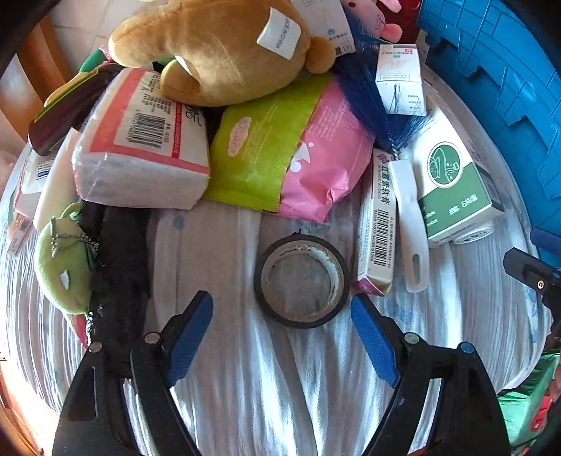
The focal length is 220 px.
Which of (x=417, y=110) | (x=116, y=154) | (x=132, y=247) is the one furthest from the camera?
(x=132, y=247)

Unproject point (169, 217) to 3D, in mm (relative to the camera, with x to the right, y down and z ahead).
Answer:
(-79, -14, 141)

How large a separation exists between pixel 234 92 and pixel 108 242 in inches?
4.94

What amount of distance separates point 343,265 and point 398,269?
0.160 ft

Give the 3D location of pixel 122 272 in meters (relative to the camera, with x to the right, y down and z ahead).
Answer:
(-0.100, 0.022, 0.109)

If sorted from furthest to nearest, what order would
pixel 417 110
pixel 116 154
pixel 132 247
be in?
pixel 132 247, pixel 417 110, pixel 116 154

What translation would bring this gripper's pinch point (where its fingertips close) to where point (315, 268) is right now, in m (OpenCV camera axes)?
(0.022, -0.016, 0.002)

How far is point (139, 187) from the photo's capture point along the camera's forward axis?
0.105 m

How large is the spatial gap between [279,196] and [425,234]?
0.326ft

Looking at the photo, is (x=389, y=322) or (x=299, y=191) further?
(x=299, y=191)

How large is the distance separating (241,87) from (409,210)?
127 millimetres

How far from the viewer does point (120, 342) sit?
9.0 cm

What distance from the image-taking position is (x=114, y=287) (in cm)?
10.2

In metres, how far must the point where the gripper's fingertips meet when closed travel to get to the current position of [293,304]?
0.012

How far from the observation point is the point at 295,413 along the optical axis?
101mm

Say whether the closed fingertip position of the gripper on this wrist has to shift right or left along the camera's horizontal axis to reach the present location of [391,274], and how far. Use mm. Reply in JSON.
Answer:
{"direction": "right", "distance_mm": 64}

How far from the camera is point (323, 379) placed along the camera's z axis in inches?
4.31

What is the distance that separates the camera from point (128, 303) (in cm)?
10.5

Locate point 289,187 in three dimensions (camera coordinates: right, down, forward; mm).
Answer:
(5, -29, 124)

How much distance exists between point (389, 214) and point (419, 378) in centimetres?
9.8

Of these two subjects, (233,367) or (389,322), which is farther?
(233,367)

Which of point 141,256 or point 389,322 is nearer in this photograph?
point 389,322

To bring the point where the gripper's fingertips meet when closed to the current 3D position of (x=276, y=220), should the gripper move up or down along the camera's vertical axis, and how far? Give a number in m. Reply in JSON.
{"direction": "up", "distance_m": 0.046}

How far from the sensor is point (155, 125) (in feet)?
0.325

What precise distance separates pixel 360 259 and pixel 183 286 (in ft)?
0.362

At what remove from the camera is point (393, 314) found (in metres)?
0.126

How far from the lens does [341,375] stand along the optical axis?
11.1cm
